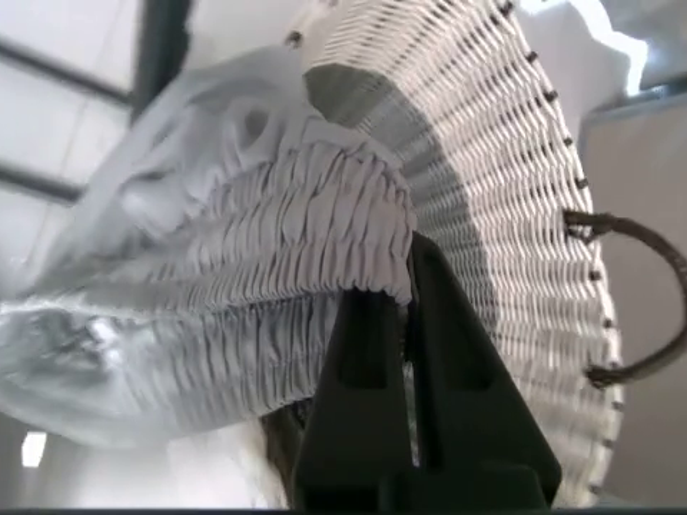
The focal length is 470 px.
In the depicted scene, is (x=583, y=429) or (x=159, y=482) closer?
(x=583, y=429)

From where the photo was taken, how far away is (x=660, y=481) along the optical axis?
2.592 feet

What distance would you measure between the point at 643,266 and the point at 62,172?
98.3 centimetres

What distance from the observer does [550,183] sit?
1.220 ft

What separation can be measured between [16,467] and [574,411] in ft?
2.072

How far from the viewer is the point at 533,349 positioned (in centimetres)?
44.9

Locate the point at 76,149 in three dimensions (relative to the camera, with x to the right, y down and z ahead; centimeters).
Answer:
(-33.9, -13.8, 59.4)

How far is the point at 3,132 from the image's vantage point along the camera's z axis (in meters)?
0.561

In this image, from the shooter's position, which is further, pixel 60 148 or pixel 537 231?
pixel 60 148

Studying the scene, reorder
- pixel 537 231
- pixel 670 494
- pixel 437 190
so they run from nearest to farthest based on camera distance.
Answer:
1. pixel 537 231
2. pixel 437 190
3. pixel 670 494

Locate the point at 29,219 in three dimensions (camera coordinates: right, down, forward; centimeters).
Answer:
(-38.2, -4.6, 56.9)

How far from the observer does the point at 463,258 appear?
1.696ft

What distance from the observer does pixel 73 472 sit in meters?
0.592

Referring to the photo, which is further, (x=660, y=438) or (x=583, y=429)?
(x=660, y=438)

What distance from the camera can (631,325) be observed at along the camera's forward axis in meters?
0.870

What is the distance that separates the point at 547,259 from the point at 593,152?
0.752 meters

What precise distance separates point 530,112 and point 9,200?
0.584 meters

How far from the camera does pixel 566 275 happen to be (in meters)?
0.390

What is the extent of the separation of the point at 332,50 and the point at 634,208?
31.20 inches

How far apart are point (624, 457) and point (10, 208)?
1056mm

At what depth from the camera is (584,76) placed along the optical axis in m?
1.049

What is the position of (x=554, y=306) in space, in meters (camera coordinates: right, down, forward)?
(0.192, 0.045, 0.416)

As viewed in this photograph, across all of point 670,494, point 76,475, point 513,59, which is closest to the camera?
point 513,59
